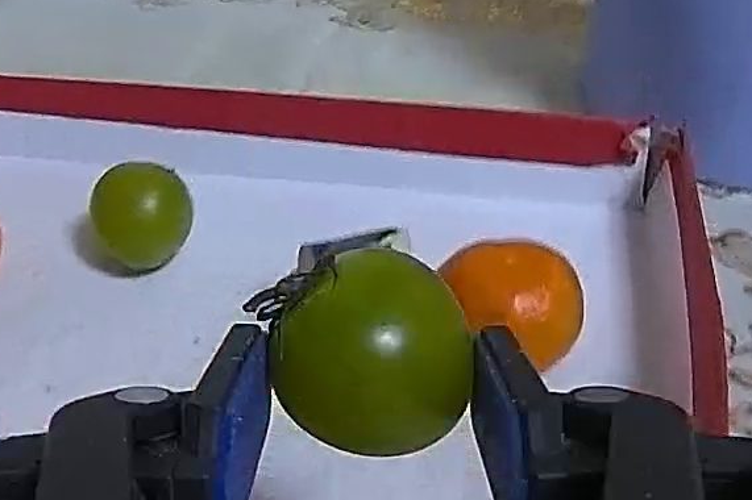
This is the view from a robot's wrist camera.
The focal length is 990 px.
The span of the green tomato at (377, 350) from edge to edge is 28 millimetres.
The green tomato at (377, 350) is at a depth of 130 millimetres.
